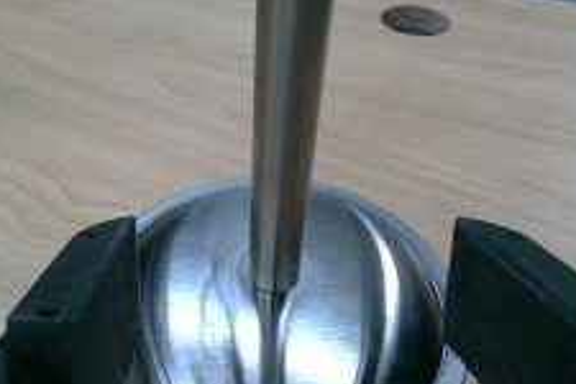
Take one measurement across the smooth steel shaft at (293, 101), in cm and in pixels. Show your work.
Real size ≈ 1.7 cm
Endpoints: (253, 100), (317, 102)
Size in pixels = √((317 − 253)² + (102 − 100)²) = 64 px
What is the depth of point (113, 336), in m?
0.086
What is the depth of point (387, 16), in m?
0.398
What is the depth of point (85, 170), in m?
0.275
